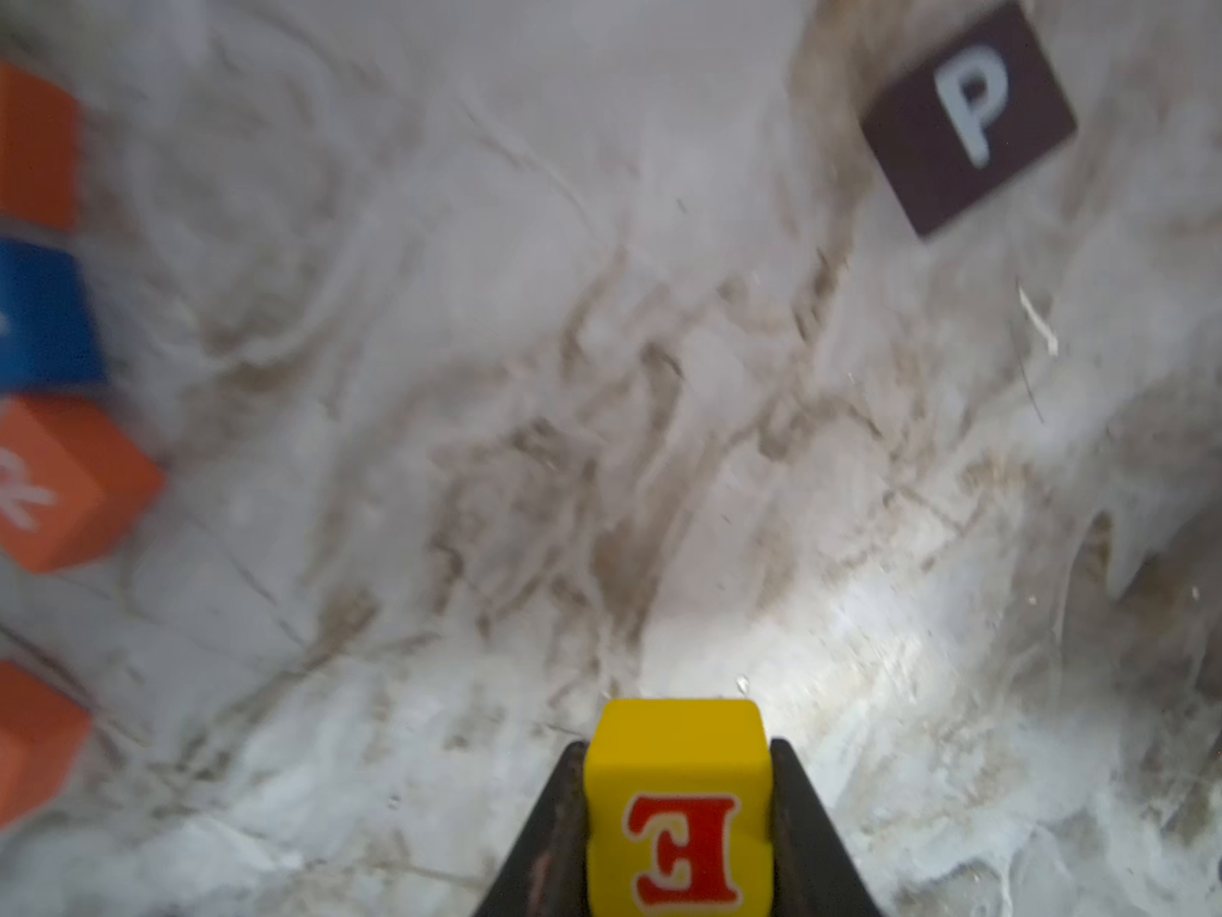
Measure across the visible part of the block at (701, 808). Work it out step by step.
True size ≈ 2.8 cm
Opposite edges: (588, 808), (770, 808)
Size in the image = 770 − 588 = 182 px
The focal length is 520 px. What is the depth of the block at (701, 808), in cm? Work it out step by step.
Distance = focal length × true size / size in the image = 520 × 2.8 / 182 = 8.0 cm
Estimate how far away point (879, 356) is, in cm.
12.5
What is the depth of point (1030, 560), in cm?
13.0
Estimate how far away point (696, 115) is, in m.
0.119
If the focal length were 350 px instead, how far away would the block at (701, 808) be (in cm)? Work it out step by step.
Distance = focal length × true size / size in the image = 350 × 2.8 / 182 = 5.4 cm
